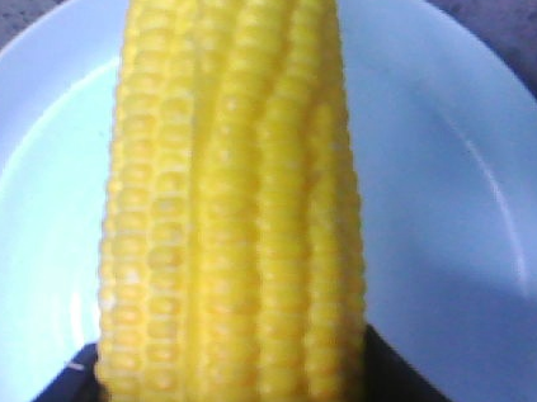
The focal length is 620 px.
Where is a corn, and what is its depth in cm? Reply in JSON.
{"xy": [232, 292], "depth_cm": 9.1}
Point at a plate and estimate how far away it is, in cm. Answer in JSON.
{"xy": [489, 296], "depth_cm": 15.7}
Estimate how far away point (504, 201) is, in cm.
15.4
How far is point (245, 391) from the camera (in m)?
0.087
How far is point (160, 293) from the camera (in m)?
0.093
